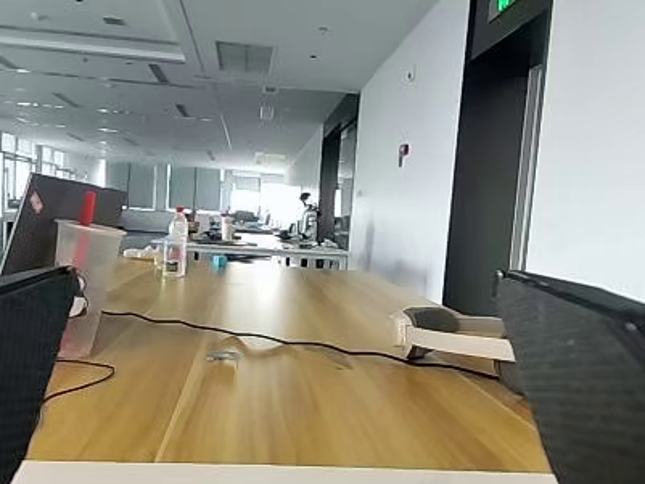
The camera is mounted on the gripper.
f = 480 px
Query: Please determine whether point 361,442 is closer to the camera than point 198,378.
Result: Yes
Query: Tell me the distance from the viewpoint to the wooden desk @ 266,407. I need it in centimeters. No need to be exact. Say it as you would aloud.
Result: Fifty centimetres
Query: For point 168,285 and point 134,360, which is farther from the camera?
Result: Point 168,285
